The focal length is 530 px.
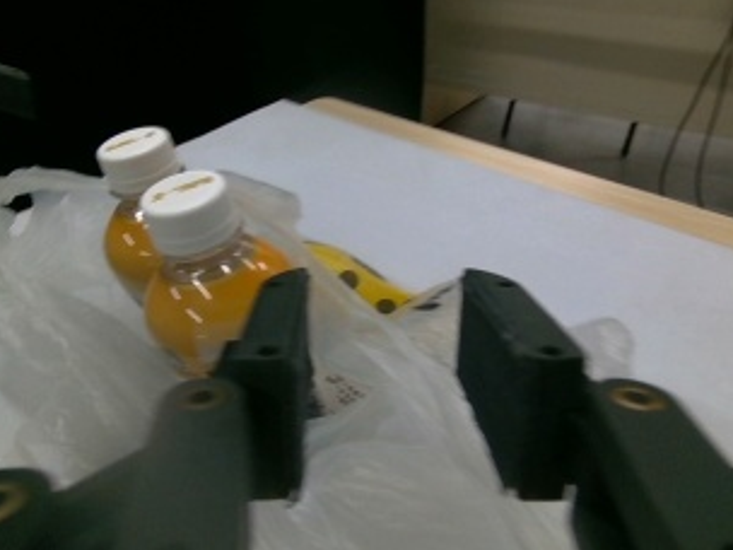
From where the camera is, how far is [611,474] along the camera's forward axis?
0.060 meters

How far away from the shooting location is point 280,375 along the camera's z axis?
0.073 meters

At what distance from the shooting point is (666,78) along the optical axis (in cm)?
133.0

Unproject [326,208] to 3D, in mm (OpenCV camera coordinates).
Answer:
(-36, -59, 465)

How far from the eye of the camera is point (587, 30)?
1.383m

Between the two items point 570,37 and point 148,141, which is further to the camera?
point 570,37

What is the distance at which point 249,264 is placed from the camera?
7.05 inches

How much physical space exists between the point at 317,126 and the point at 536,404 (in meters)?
0.579

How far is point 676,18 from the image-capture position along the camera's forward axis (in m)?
1.248

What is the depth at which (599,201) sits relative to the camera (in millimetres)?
450

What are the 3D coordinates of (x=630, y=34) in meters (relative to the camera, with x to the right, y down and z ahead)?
(0.649, -0.592, 1.325)

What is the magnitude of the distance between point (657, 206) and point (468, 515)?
331 millimetres

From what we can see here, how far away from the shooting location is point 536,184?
460 millimetres

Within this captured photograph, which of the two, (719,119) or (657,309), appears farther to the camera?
(719,119)

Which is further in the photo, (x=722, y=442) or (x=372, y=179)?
(x=372, y=179)

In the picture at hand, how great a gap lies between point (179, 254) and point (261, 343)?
104 mm

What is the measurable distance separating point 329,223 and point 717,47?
1.235 m

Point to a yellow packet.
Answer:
(353, 273)
